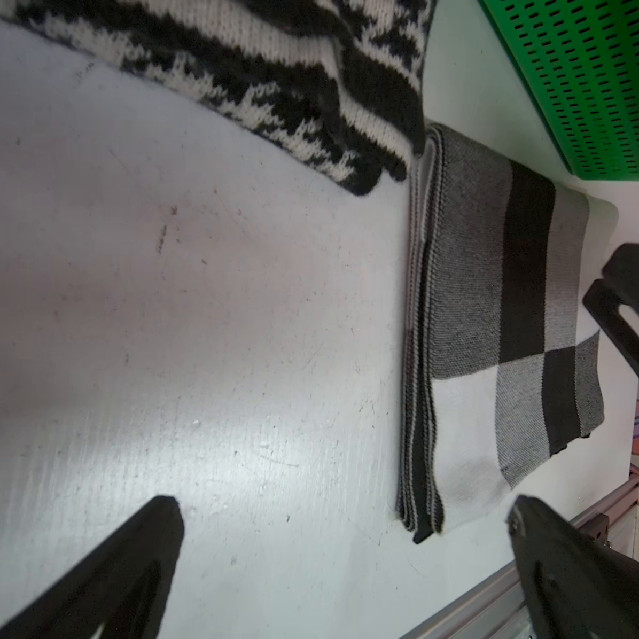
Query: The bright green basket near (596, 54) is the target. How far do I shift sideways and vertically to align?
A) left by 7 inches and down by 5 inches
B) left by 7 inches and up by 5 inches
C) right by 7 inches and up by 5 inches
D) right by 7 inches and down by 5 inches
Result: C
Query: Estimate the camera's range to the bright green basket.
A) 6 inches
B) 9 inches
Result: B
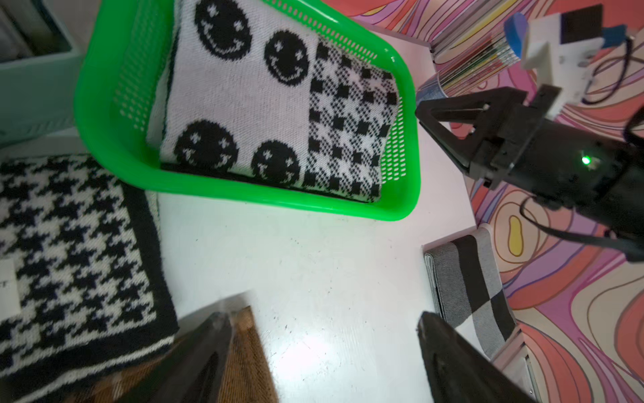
Query: The bright green basket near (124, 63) is the target. How far do I shift sideways and vertically to align?
A) left by 7 inches and down by 4 inches
B) left by 7 inches and up by 4 inches
C) right by 7 inches and up by 4 inches
D) right by 7 inches and down by 4 inches
Result: B
Query: Estimate the camera's range to the bright green basket.
A) 13 inches
B) 8 inches
Result: B
